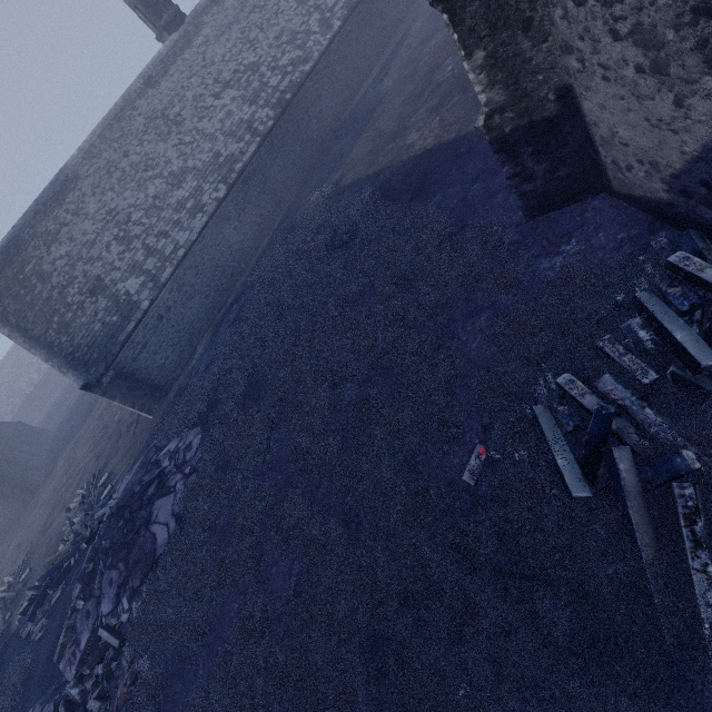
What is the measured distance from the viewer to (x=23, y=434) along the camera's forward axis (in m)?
34.9

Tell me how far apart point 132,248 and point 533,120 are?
1833 centimetres

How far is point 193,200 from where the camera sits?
18047 millimetres

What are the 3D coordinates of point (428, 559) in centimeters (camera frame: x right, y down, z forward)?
(98, 273, 479)

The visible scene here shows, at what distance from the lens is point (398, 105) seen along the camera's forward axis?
15789 mm

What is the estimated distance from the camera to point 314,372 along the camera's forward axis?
9.18m

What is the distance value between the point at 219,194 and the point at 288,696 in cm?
1933

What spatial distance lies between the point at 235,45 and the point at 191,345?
58.9 feet

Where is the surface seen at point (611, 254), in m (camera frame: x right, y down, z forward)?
(4.00, -1.59, 5.58)

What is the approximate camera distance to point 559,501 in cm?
416

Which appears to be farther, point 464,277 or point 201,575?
point 201,575

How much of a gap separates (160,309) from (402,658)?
56.6ft

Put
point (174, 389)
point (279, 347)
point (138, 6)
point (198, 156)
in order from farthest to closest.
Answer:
point (138, 6) > point (198, 156) > point (174, 389) > point (279, 347)

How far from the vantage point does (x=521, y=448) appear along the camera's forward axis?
4.75 metres

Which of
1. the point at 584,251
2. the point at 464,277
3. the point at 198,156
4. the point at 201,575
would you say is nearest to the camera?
the point at 584,251

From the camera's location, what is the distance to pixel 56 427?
3931cm

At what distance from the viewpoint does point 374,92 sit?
19.5 m

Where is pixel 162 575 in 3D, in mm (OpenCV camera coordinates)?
(-5036, 5733, 9289)

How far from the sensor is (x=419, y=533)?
5125 mm

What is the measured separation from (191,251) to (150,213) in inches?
121

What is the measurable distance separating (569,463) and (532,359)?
1648 mm

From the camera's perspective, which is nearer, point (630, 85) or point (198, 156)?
point (630, 85)

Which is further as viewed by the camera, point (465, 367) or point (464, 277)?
point (464, 277)
